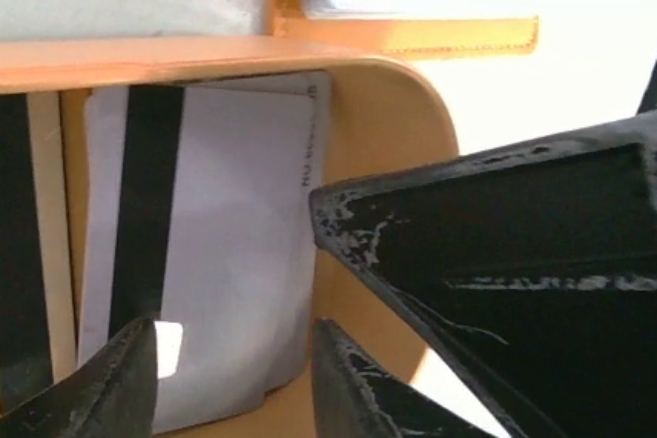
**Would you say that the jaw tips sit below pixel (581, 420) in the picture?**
No

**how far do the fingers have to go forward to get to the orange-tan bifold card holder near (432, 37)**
0.080 metres

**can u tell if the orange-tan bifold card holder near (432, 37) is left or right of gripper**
Right

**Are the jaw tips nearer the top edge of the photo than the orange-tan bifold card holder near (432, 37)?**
No

